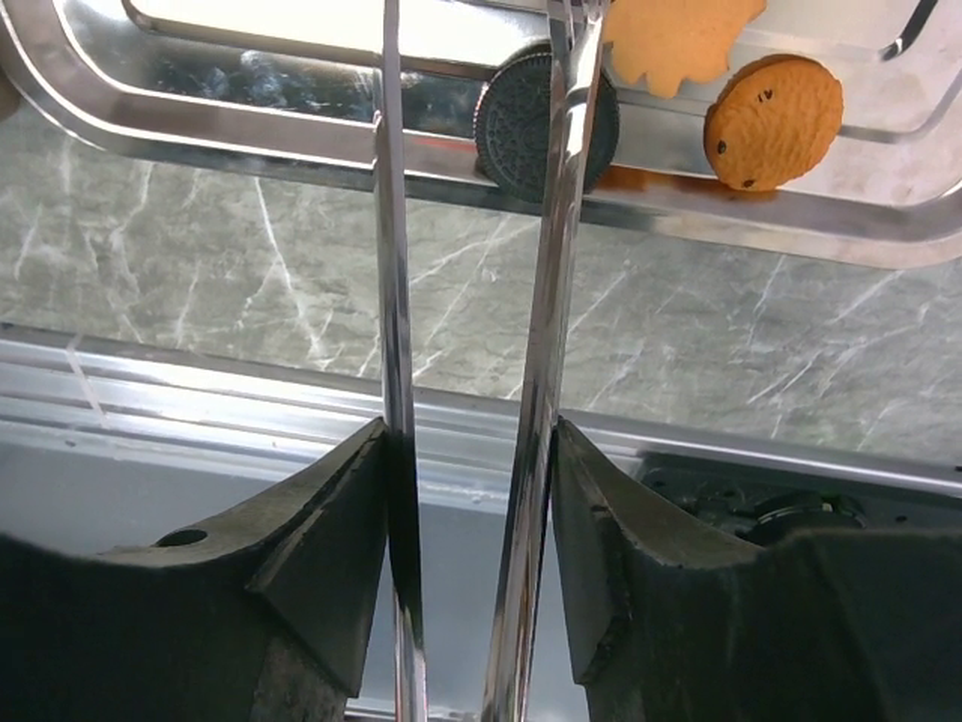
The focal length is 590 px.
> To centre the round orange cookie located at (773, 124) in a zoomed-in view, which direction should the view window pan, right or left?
right
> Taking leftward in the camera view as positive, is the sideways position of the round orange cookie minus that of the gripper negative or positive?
negative
